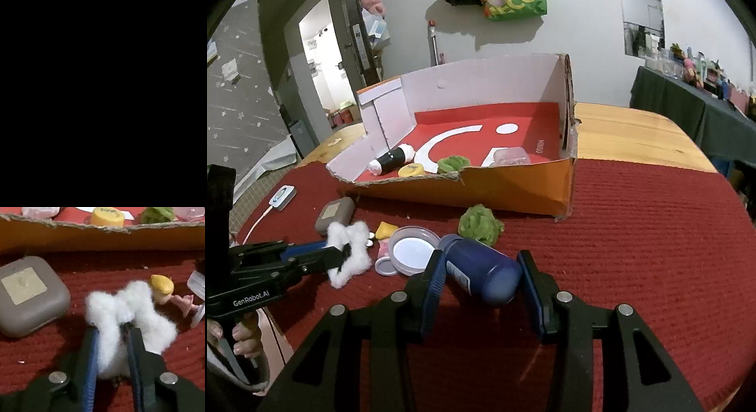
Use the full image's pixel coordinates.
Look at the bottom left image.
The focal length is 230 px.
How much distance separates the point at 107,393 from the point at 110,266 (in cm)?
9.7

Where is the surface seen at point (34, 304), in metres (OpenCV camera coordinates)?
(-0.038, -0.002, 0.123)

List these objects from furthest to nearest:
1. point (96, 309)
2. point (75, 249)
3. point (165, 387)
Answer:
point (75, 249) → point (96, 309) → point (165, 387)

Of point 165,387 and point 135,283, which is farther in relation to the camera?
point 135,283

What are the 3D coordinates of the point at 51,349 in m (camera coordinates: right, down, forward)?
(-0.029, 0.024, 0.129)

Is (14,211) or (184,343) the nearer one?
(184,343)

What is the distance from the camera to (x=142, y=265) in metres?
0.183

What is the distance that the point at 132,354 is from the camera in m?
0.102

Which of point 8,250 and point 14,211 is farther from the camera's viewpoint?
point 14,211

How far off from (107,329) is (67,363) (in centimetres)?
3.3

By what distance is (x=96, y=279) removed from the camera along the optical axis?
6.50 inches

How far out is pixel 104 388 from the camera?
12.1 cm

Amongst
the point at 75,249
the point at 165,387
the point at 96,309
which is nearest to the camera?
the point at 165,387

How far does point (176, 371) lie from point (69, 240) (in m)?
0.110

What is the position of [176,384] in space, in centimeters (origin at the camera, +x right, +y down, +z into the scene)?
(2.6, 2.8, 7.6)

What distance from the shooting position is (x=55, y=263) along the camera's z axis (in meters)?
0.166

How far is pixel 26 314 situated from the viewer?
0.120 m

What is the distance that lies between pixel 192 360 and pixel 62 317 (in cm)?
8.8

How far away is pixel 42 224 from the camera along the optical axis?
126 millimetres

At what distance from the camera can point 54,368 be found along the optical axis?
12.2cm

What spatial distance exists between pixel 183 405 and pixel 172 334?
71 millimetres

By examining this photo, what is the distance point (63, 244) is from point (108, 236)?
3.2 cm

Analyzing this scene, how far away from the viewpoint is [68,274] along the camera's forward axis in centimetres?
16.3
